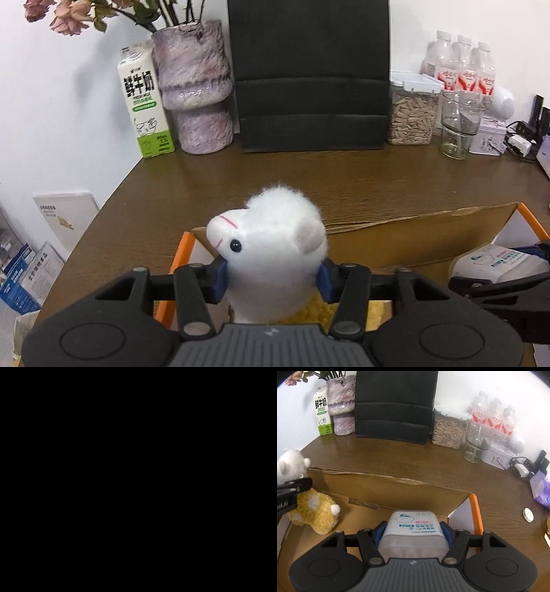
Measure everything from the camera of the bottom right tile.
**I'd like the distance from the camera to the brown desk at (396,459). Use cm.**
31.6 centimeters

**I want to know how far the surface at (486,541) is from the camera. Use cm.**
7.3 centimeters

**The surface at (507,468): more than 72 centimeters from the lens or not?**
no

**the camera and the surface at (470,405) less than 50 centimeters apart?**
yes

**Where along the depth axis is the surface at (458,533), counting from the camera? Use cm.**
9.3 centimeters

